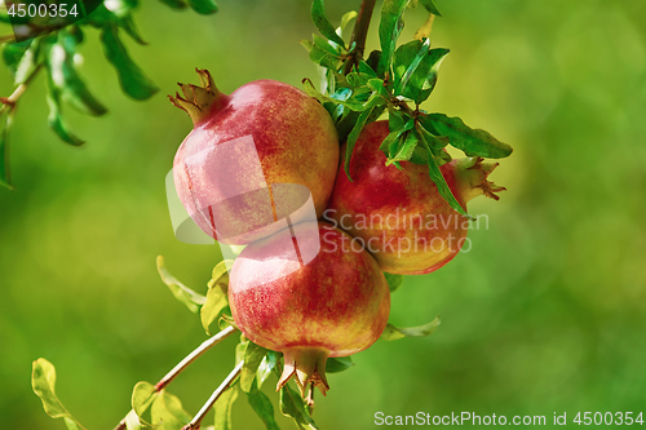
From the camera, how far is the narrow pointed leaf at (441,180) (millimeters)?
Its depth is about 418 mm.
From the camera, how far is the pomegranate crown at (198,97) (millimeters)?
Its depth is about 437 mm.
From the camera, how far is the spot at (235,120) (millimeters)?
Its depth is about 429 mm.
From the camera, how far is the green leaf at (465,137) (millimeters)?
Its depth is about 430 mm.
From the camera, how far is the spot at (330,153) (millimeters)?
Its depth is about 446 mm.
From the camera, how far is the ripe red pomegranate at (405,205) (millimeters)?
Its depth is about 445 mm.
